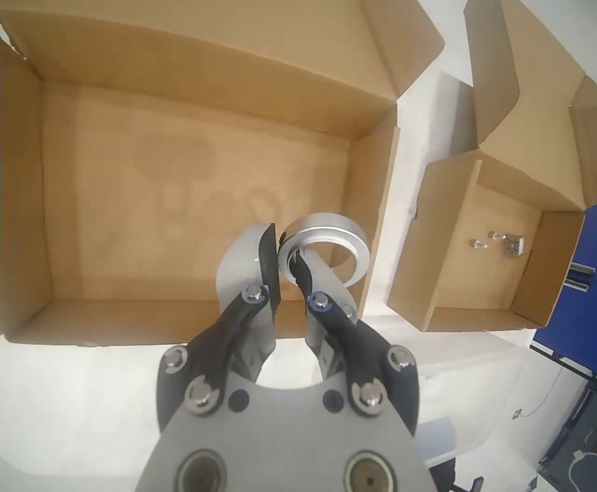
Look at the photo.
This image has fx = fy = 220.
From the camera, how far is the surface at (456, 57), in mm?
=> About 275 mm
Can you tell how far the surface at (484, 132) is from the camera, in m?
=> About 0.227 m
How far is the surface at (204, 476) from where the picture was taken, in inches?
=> About 1.7 in
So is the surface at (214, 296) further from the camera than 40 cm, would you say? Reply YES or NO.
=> NO
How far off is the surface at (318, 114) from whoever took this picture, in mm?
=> About 218 mm
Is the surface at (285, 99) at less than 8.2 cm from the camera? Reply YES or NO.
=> NO
